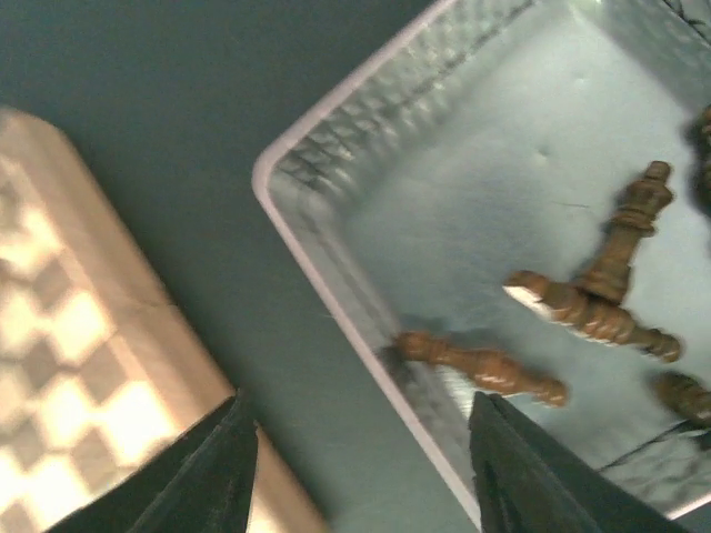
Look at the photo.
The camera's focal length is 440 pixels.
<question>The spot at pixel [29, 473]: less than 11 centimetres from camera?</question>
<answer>no</answer>
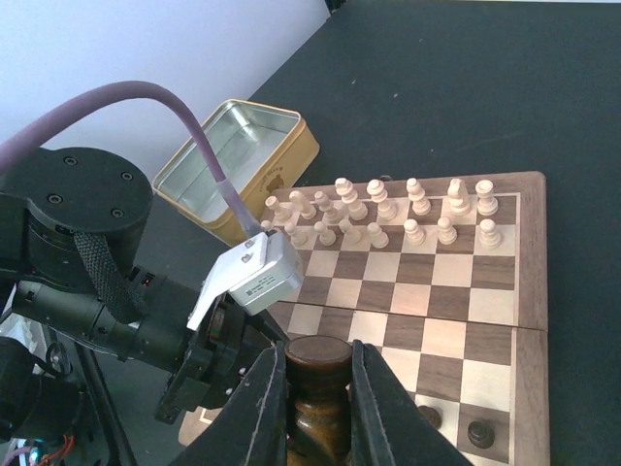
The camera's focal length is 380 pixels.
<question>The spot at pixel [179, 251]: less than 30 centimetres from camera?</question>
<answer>no</answer>
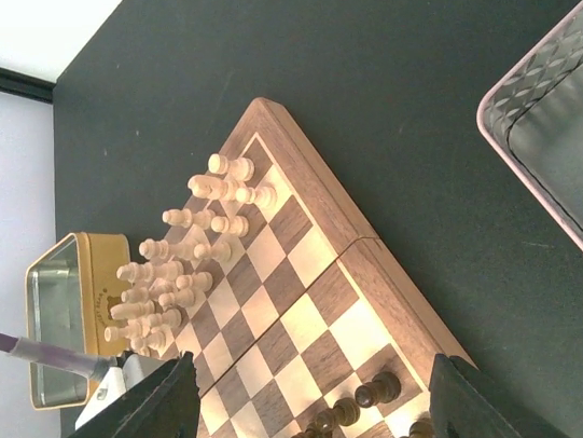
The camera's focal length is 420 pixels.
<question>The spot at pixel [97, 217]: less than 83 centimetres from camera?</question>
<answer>yes</answer>
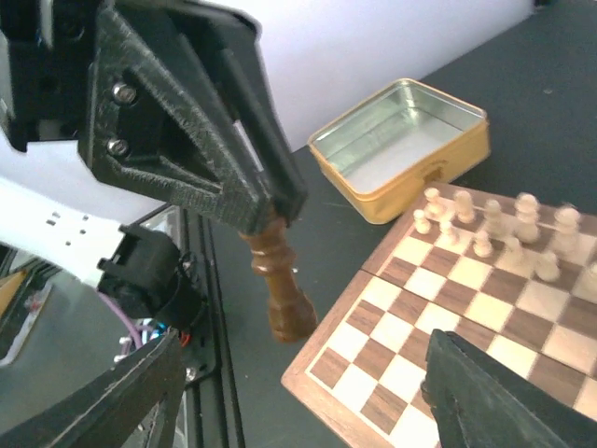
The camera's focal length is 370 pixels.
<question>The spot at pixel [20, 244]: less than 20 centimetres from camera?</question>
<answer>no</answer>
